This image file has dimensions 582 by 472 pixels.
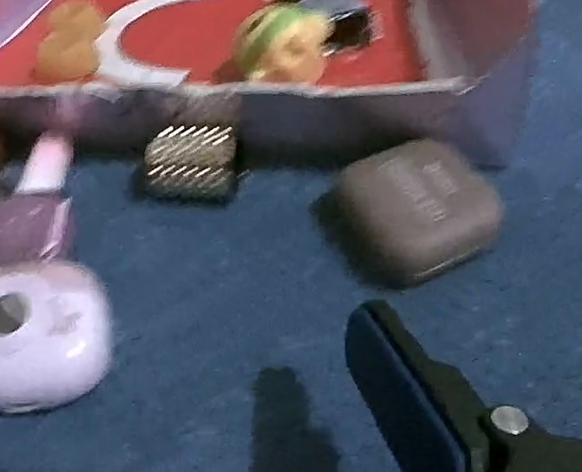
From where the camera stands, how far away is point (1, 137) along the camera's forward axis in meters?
0.213

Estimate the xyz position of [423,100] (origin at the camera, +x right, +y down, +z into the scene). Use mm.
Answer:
(46, -44, 178)

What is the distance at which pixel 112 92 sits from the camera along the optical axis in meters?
0.184

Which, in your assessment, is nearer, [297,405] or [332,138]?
[297,405]

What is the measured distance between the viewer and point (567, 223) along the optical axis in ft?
0.605

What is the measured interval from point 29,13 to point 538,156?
13.58 inches

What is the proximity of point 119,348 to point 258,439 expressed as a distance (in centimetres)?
5.1

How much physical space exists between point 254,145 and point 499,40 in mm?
111

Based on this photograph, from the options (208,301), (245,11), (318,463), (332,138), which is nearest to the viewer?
(318,463)

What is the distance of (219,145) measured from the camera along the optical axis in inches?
7.30

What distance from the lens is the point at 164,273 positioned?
17.6 cm

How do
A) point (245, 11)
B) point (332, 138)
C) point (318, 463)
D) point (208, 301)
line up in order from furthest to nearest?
1. point (245, 11)
2. point (332, 138)
3. point (208, 301)
4. point (318, 463)

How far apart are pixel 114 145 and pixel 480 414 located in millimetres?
179

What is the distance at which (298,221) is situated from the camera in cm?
19.1

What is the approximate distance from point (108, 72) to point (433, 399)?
0.245 m

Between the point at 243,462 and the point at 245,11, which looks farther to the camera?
the point at 245,11

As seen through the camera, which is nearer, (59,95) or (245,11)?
(59,95)

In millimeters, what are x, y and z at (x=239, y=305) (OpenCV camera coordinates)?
(-15, 21, 167)

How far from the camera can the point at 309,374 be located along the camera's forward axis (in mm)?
150

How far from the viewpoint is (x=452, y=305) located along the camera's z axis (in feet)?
0.539

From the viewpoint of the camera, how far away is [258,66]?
0.742 ft

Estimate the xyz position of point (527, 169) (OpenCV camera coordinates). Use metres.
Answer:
(0.097, -0.023, 0.205)

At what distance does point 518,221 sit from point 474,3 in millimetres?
121
